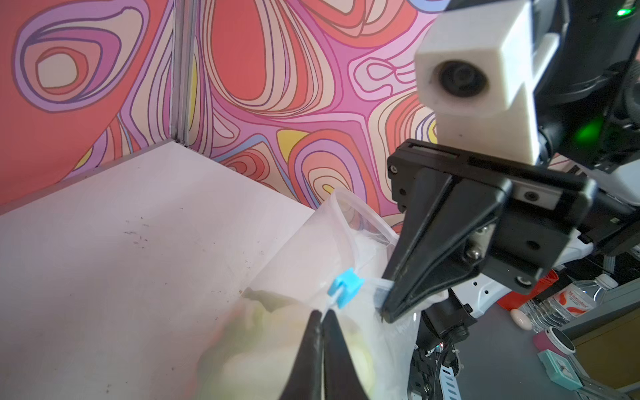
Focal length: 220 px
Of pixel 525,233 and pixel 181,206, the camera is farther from pixel 181,206.
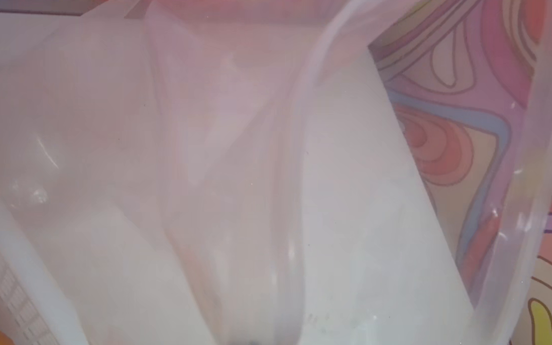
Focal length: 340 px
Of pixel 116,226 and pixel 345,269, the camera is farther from pixel 345,269.
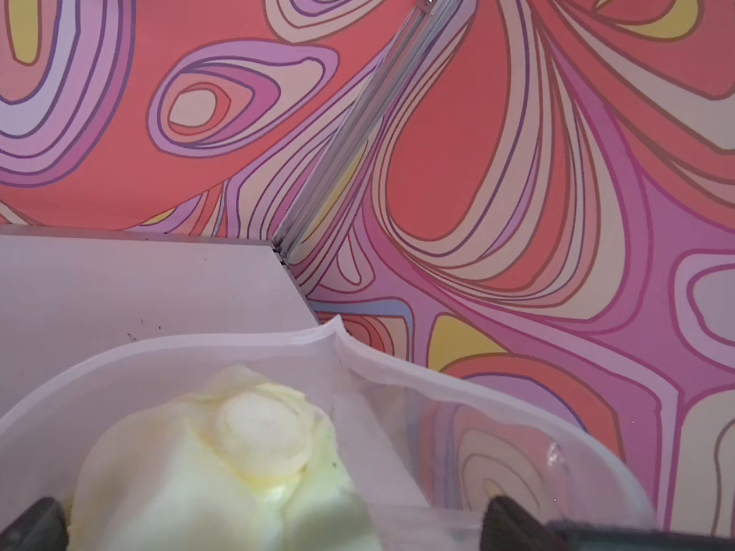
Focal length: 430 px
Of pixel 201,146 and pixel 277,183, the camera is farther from pixel 277,183.
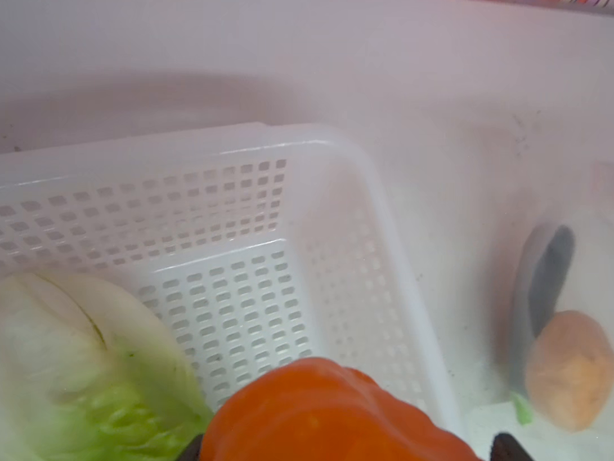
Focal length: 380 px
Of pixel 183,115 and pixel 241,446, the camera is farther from pixel 183,115.
